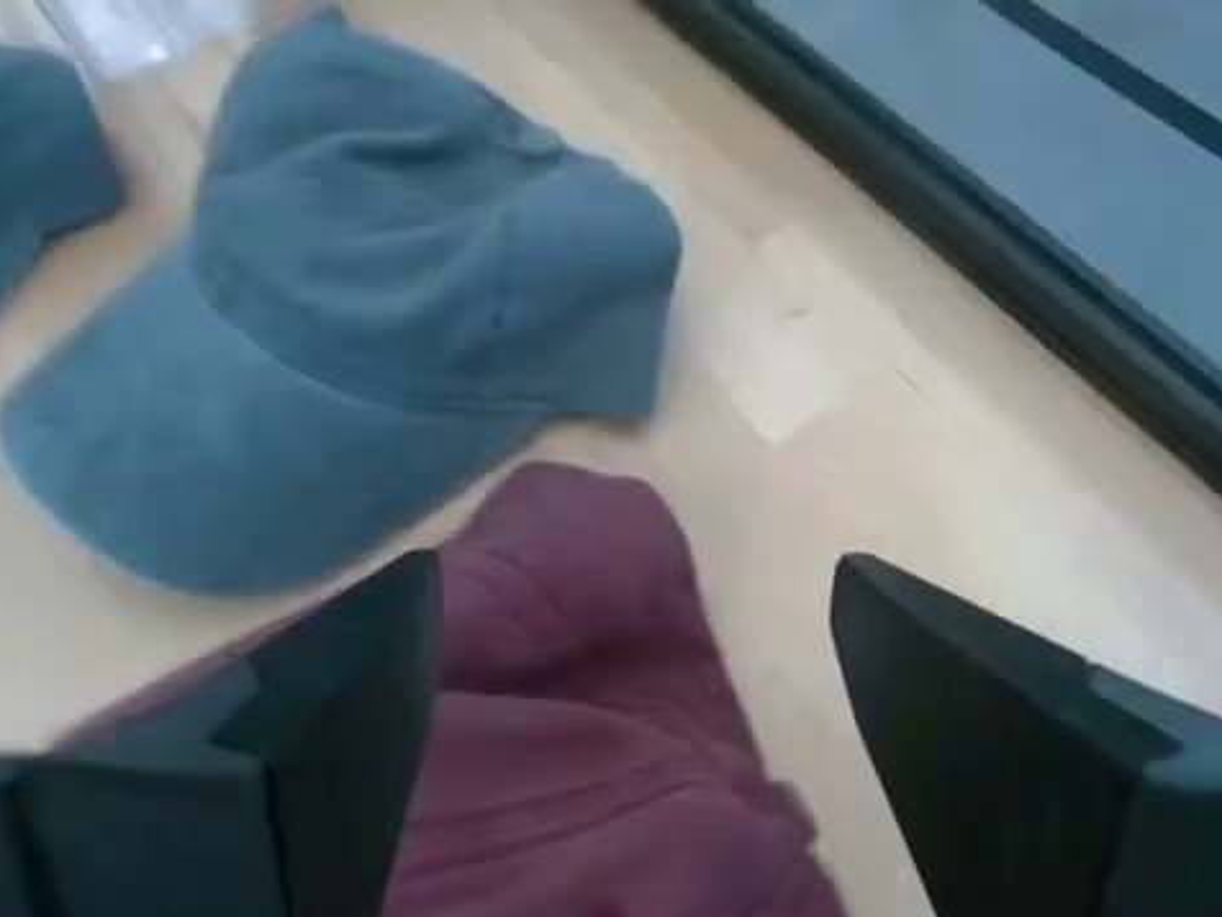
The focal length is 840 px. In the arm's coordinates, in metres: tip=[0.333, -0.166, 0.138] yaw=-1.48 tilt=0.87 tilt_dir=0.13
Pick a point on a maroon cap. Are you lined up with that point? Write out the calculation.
Maroon cap: at (568, 720)
Spot straight below the gripper: (629, 748)
Error right in the image: about -0.013 m
Error up in the image: about 0.006 m
Image right, in the arm's axes = (cos(yaw), sin(yaw)) = (cos(-1.48), sin(-1.48)) = (0.091, -0.996)
Image up, in the arm's axes = (-sin(yaw), cos(yaw)) = (0.996, 0.091)
Move = error right * image right + error up * image up = -0.013 * (0.091, -0.996) + 0.006 * (0.996, 0.091) = (0.005, 0.013) m
New position = tip + move = (0.333, -0.166) + (0.005, 0.013) = (0.338, -0.153) m
Distance to move = sqrt(0.005^2 + 0.013^2) = 0.014 m
Lined up (within 0.02 m)? 0.014 < 0.02, so yes
